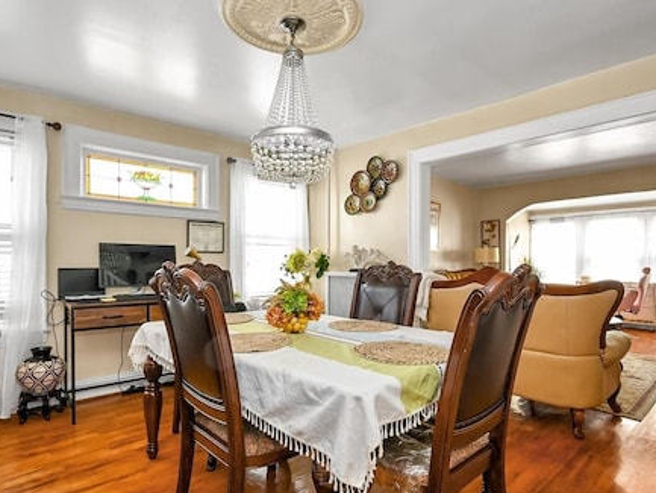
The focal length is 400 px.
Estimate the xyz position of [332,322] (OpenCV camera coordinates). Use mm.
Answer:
(25, 466, 2417)

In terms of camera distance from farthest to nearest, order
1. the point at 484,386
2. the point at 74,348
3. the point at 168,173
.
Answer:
the point at 168,173, the point at 74,348, the point at 484,386

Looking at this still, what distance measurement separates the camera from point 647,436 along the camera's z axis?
2.63m

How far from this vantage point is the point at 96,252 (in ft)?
11.2

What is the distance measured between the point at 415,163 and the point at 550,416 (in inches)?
96.2

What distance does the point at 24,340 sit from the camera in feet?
9.65

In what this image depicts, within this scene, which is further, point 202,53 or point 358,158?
point 358,158

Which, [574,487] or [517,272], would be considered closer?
[517,272]

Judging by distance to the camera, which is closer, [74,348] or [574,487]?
[574,487]

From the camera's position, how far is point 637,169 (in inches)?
234

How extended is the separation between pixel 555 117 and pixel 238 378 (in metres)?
2.96

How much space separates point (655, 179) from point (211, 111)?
20.0 ft

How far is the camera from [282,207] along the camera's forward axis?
474 cm

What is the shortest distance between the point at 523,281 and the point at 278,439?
1032 millimetres

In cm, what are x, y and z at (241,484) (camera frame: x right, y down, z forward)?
(-31, 85, 139)

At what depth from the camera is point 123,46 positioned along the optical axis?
8.13 feet

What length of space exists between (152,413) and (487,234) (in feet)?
21.6

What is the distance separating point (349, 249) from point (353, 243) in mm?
108

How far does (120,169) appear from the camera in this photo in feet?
12.1

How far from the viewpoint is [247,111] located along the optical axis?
3.57 metres

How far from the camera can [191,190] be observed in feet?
13.5

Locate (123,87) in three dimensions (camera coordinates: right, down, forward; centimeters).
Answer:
(-156, -120, 306)

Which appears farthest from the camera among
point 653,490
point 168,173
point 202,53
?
point 168,173
